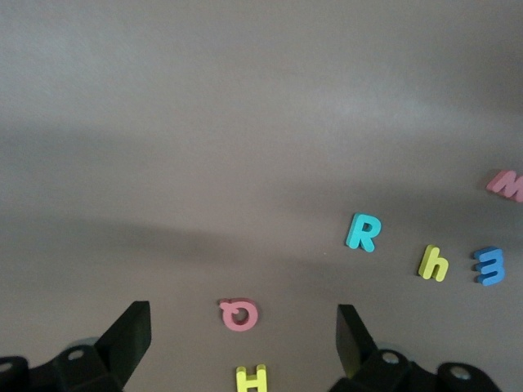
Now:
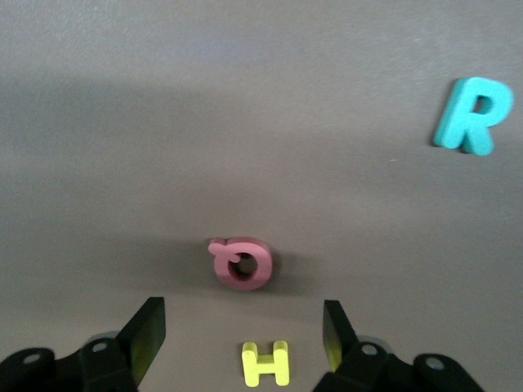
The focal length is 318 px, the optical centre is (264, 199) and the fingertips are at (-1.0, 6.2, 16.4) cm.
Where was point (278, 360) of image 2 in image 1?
[259, 377]
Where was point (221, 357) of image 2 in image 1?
[222, 378]
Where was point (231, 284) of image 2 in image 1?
[232, 327]
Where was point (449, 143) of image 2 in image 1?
[352, 245]
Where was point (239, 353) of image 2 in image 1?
[234, 374]
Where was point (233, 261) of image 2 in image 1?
[234, 313]
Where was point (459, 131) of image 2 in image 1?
[357, 240]
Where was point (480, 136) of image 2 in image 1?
[367, 242]
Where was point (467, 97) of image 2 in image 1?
[359, 223]
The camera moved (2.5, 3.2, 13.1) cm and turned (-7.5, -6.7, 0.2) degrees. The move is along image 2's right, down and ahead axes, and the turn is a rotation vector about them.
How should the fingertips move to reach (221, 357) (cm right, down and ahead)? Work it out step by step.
Match in image 1: (222, 378)
Lens distortion: small
With the camera's turn undone = (222, 378) rotated by (7.5, 6.7, -0.2) degrees = (261, 326)
Parallax in x = 261 - 221 = 40 px
Pixels from centre = 261 - 264 = -3 px
Depth = (focal length * move right - pixels from centre * move ahead) / parallax = (318 * 2.5 - (-3) * 13.1) / 40 = (795 - (-39.3)) / 40 = 834.3 / 40 = 20.9 cm
Right of the camera = (x - centre x) * depth / focal length = (221 - 264) * 20.9 / 318 = -2.8 cm
Down from the camera = (y - centre y) * depth / focal length = (357 - 199) * 20.9 / 318 = 10.4 cm
From the fingertips = (right, down, depth) - fingertips = (-2.8, 10.4, 20.9) - (-1.0, 6.2, 16.4) = (-1.8, 4.2, 4.5) cm
Between the fingers? no
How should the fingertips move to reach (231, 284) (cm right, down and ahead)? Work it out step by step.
Match in image 1: (232, 327)
Lens distortion: small
With the camera's turn undone = (232, 327) rotated by (7.5, 6.7, -0.2) degrees = (270, 280)
Parallax in x = 270 - 231 = 39 px
Pixels from centre = 270 - 264 = 6 px
Depth = (focal length * move right - pixels from centre * move ahead) / parallax = (318 * 2.5 - 6 * 13.1) / 39 = (795 - 78.6) / 39 = 716.4 / 39 = 18.4 cm
Right of the camera = (x - centre x) * depth / focal length = (231 - 264) * 18.4 / 318 = -1.9 cm
Down from the camera = (y - centre y) * depth / focal length = (284 - 199) * 18.4 / 318 = 4.9 cm
From the fingertips = (right, down, depth) - fingertips = (-1.9, 4.9, 18.4) - (-1.0, 6.2, 16.4) = (-0.9, -1.3, 2.0) cm
Between the fingers? no
